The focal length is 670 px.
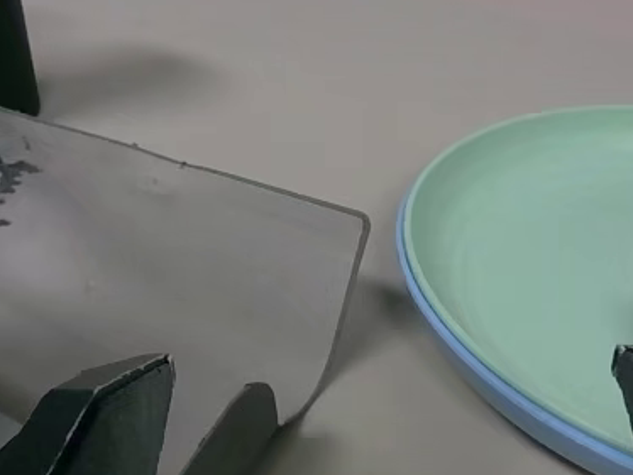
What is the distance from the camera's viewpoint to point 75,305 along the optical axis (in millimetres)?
212

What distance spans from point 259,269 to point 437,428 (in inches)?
2.57

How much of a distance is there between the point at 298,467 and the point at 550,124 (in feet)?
0.564

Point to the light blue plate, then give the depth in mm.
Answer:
(528, 423), 153 mm

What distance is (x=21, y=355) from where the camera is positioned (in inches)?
7.41

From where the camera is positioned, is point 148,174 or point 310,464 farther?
point 148,174

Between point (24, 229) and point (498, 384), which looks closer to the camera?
point (498, 384)

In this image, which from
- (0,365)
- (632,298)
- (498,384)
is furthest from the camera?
(632,298)

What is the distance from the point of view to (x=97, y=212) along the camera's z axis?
0.695 ft

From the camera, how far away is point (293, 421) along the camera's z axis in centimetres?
17.4

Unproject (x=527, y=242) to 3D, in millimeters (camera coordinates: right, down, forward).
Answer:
(74, 2, 235)

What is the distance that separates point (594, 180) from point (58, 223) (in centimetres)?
19.9

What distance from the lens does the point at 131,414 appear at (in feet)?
0.275

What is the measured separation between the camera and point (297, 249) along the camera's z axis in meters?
0.184

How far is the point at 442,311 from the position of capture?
0.168m

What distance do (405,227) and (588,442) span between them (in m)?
0.082

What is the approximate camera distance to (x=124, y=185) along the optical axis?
20.6cm

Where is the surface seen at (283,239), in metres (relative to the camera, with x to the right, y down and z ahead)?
(-0.009, 0.001, 0.185)
